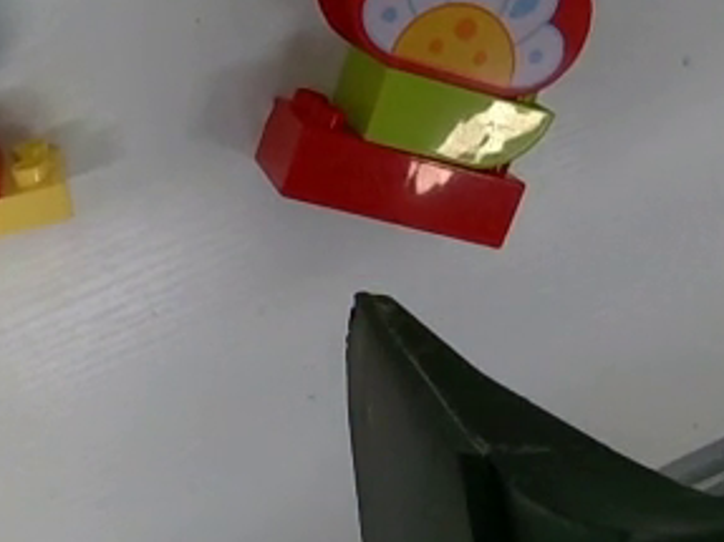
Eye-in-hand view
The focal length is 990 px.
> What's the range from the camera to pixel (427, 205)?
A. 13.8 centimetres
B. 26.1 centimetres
B
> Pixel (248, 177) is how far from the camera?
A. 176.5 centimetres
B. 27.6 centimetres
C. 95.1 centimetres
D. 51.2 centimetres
B
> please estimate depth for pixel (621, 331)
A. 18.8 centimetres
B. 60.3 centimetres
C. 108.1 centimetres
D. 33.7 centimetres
D
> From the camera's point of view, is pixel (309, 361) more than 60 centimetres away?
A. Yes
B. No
B
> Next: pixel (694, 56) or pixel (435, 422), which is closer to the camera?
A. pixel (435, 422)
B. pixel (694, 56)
A
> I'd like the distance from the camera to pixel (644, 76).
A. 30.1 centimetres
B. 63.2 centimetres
A
